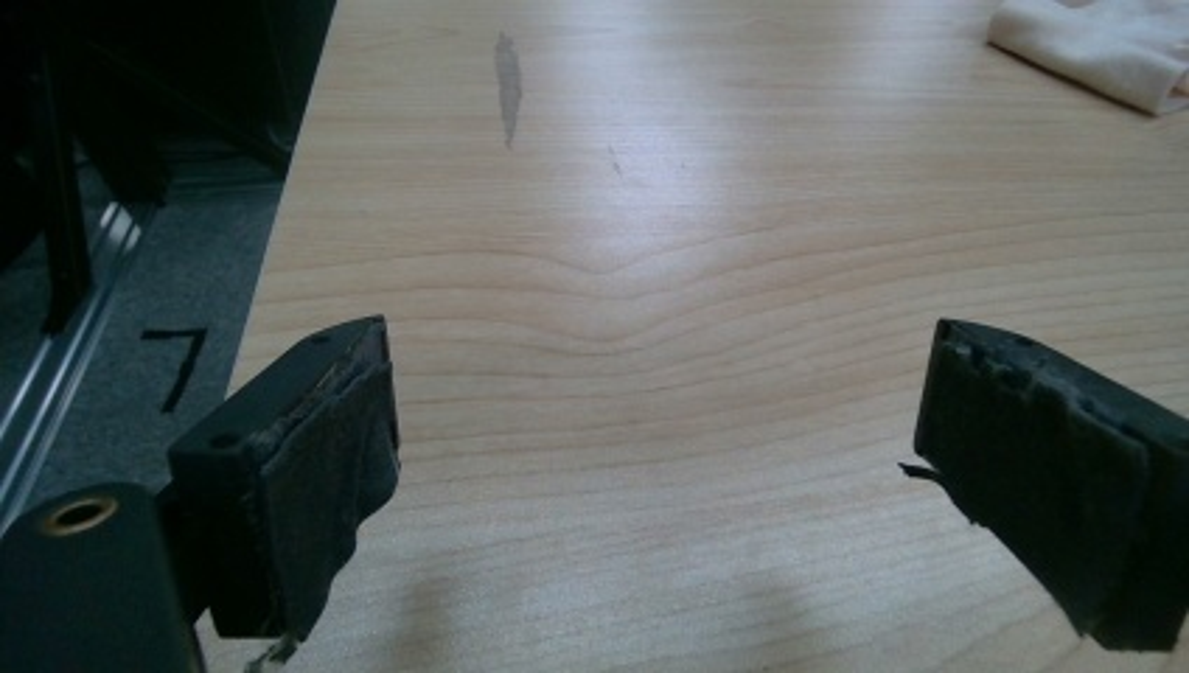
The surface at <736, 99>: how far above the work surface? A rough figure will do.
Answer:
approx. 0 centimeters
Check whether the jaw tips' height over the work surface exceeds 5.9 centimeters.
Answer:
no
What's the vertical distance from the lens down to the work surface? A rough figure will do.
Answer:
approx. 12 centimeters
